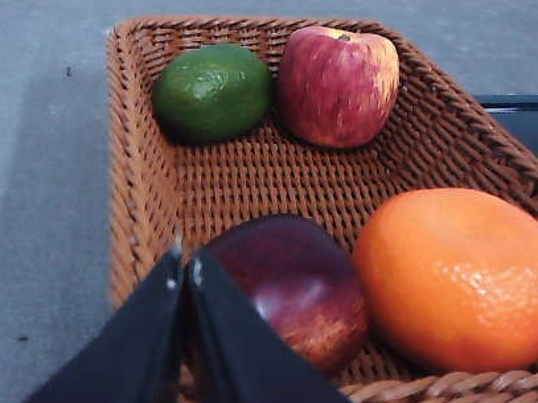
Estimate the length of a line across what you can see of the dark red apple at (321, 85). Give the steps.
True size ≈ 6.8 cm
Endpoints: (278, 80), (396, 96)
Apparent size = √((396 - 278)² + (96 - 80)²) = 119 px
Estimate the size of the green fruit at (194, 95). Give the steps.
True size ≈ 7.2 cm
Endpoints: (152, 102), (271, 85)
Apparent size = √((271 - 152)² + (102 - 85)²) = 120 px
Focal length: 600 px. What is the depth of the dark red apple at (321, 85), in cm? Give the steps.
Depth = focal length × true size / apparent size = 600 × 6.8 / 119 = 34.3 cm
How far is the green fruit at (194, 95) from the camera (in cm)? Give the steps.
Depth = focal length × true size / apparent size = 600 × 7.2 / 120 = 36.0 cm
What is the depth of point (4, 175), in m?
0.35
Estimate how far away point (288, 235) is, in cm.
21.3
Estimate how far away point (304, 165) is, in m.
0.36
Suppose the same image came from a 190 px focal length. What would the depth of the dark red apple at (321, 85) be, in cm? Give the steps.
Depth = focal length × true size / apparent size = 190 × 6.8 / 119 = 10.9 cm
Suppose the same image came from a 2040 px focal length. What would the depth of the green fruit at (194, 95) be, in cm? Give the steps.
Depth = focal length × true size / apparent size = 2040 × 7.2 / 120 = 122.4 cm
